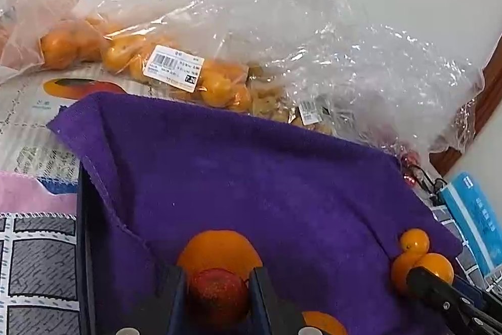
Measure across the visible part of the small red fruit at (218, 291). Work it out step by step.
Actual size ≈ 2.3 cm
Endpoints: (218, 268), (218, 329)
Apparent size = 329 - 268 = 61 px
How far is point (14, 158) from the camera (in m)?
0.176
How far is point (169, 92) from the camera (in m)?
0.298
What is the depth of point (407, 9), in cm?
36.1
